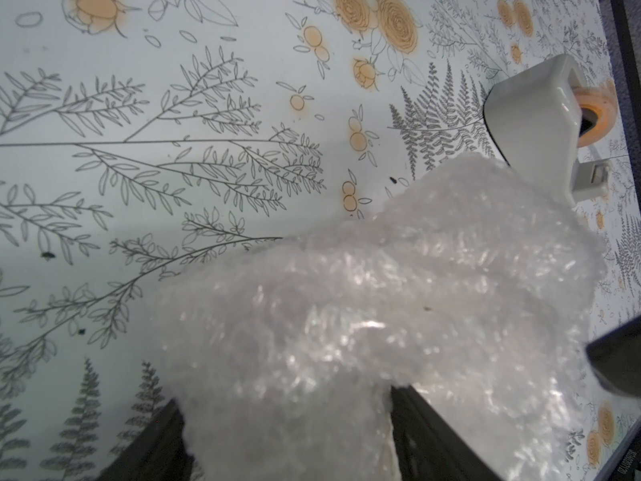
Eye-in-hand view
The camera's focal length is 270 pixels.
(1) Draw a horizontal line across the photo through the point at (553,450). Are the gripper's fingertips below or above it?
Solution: The gripper's fingertips appear above the point at (553,450) in the photo.
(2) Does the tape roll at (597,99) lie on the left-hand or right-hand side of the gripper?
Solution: The lateral correction needed for the tape roll at (597,99) is to the right.
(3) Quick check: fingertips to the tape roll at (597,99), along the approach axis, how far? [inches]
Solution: The gripper's remaining advance to be level with the tape roll at (597,99) is 6.1 in.
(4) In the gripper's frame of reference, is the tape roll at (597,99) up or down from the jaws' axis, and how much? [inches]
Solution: The up/down offset of the tape roll at (597,99) from the tool axis, in the tool frame, is 3.3 in up.
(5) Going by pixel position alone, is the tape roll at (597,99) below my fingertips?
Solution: No.
